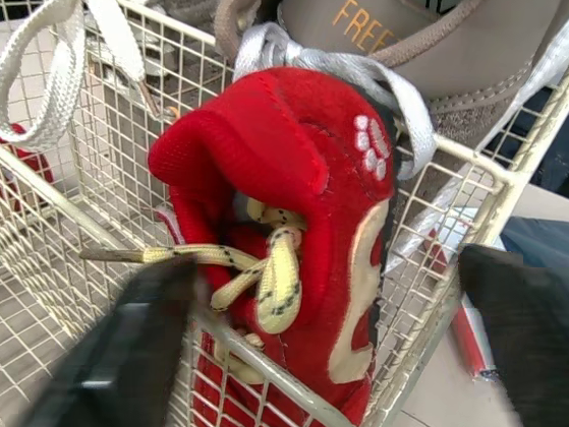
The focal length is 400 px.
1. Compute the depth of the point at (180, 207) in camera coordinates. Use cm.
10.5 centimetres
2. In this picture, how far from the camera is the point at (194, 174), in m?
0.095 metres
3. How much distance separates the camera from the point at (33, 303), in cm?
25.2 centimetres
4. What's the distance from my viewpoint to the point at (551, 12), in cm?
10.2 centimetres
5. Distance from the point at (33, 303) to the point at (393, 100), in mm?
251 millimetres
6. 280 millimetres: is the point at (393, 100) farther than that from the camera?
no
